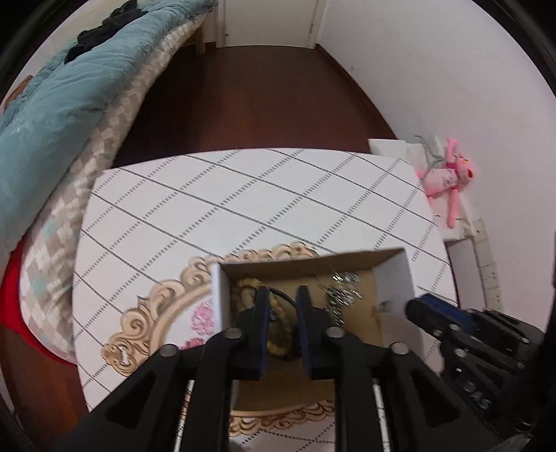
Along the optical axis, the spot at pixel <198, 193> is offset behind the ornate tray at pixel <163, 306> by 5.4 cm.
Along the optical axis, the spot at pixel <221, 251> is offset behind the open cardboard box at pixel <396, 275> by 3.7 cm.
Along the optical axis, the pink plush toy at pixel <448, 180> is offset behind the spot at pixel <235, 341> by 48.8 cm.
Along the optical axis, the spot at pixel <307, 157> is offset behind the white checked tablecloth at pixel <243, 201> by 3.9 cm.
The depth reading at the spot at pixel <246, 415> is 16.6 cm.
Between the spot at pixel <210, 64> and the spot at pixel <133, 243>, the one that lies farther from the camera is the spot at pixel <210, 64>.
